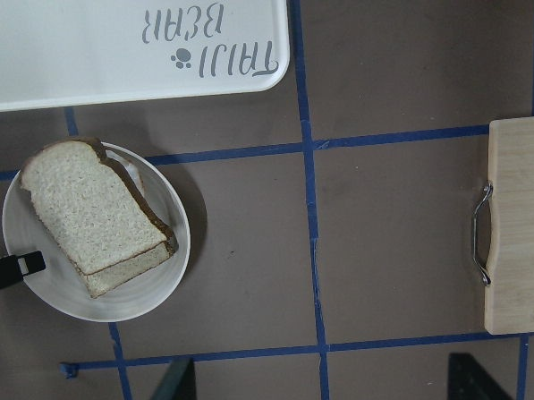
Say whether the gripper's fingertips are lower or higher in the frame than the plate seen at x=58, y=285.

lower

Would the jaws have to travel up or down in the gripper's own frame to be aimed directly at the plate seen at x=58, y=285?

down

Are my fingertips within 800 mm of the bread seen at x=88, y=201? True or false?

true

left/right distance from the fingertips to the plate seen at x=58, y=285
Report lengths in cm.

left: 27.2 cm

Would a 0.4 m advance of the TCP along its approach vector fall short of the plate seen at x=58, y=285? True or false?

false

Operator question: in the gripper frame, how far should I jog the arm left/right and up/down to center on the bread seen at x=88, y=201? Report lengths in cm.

left: 21.8 cm and up: 4.7 cm

